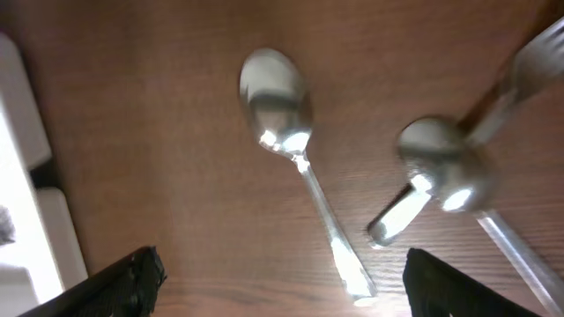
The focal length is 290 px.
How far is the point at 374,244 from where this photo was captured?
201 millimetres

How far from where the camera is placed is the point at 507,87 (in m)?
0.171

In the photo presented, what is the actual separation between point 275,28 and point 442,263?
15.2cm

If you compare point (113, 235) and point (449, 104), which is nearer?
point (449, 104)

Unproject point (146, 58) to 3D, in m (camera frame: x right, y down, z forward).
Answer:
(-0.086, -0.064, 0.184)

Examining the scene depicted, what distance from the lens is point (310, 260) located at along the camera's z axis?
0.207 m

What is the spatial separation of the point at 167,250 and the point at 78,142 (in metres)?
0.100

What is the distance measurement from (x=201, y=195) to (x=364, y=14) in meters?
0.158

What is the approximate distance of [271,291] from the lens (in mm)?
215

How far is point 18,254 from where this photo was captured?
0.725 ft

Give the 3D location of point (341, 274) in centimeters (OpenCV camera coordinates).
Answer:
(4.5, 8.5, 20.8)

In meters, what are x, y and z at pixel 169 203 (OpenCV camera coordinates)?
(-0.079, 0.033, 0.205)

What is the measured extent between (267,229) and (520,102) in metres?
0.180

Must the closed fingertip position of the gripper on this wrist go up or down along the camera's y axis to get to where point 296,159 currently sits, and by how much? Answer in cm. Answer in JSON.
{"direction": "up", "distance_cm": 3.3}

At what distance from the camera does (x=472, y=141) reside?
180 mm

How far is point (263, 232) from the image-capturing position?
8.06 inches

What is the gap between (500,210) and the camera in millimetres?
189

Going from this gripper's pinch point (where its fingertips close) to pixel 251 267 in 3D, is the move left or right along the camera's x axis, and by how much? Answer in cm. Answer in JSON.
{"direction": "left", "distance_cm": 2.0}

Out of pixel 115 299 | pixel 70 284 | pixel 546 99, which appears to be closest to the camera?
pixel 115 299

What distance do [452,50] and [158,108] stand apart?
0.188 metres

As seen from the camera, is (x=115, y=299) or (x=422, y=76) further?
(x=422, y=76)

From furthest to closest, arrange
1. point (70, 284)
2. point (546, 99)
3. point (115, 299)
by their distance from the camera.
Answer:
point (70, 284) → point (546, 99) → point (115, 299)

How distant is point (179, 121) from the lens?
191 mm

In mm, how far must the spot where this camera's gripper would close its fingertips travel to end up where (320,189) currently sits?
104

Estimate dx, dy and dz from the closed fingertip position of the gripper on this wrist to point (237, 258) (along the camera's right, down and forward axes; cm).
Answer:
(-3.1, 4.0, 11.6)

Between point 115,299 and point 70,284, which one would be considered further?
point 70,284

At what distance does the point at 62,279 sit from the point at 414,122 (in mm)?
240
